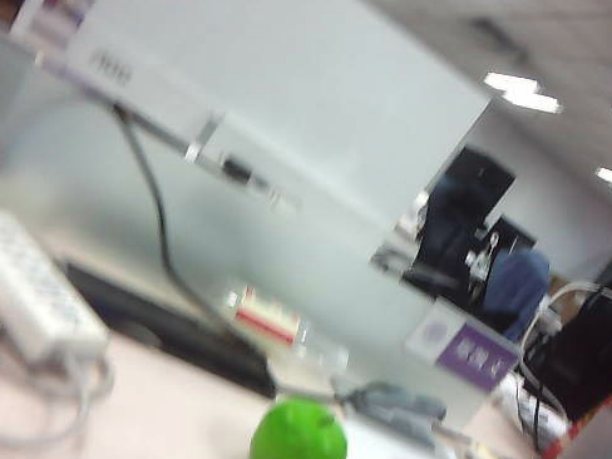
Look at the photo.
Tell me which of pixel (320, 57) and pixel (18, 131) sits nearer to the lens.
Pixel (18, 131).
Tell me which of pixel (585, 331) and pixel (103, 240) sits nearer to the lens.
Pixel (103, 240).
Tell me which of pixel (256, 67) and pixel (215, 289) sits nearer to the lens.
Pixel (215, 289).
